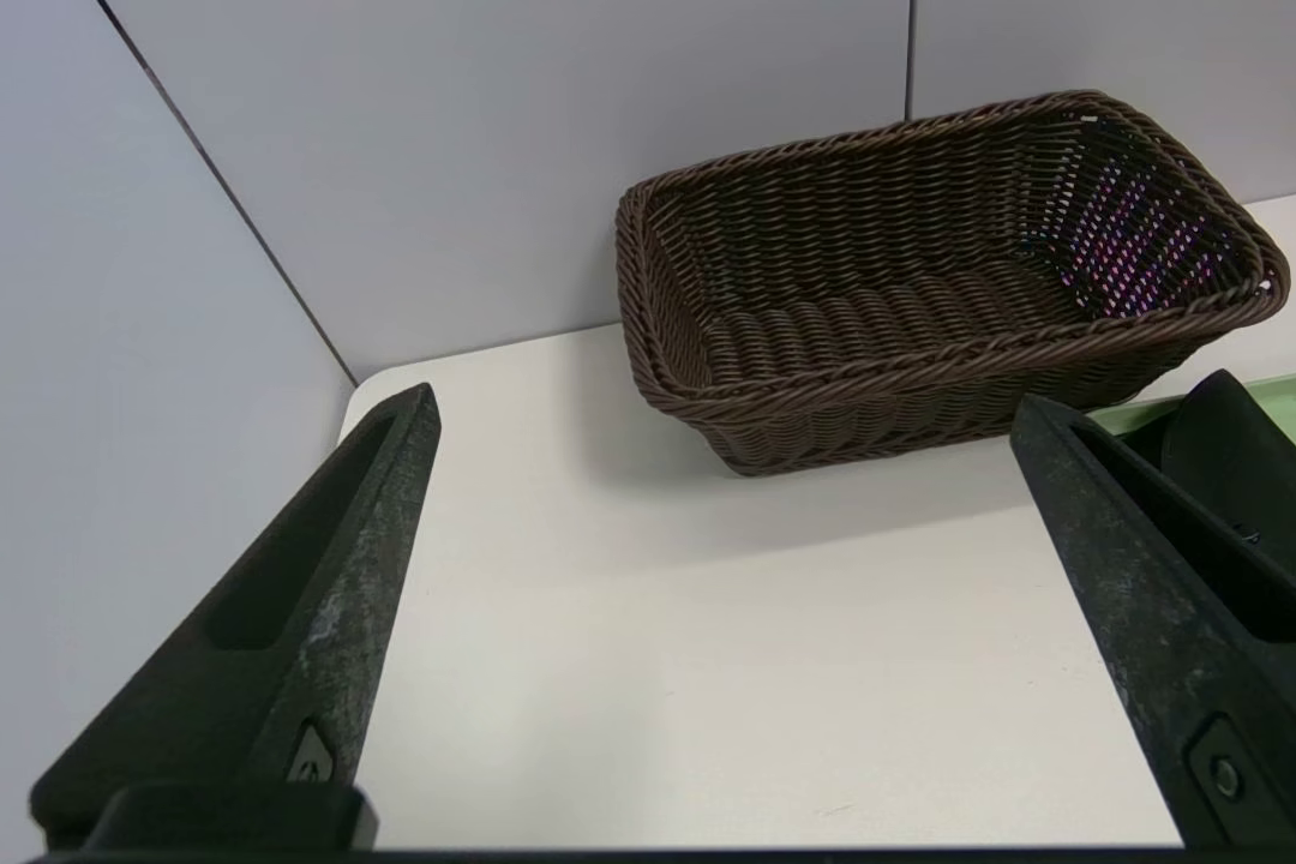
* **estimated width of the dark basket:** 191 millimetres.
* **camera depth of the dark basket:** 338 millimetres.
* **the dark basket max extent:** 299 millimetres.
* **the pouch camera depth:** 350 millimetres.
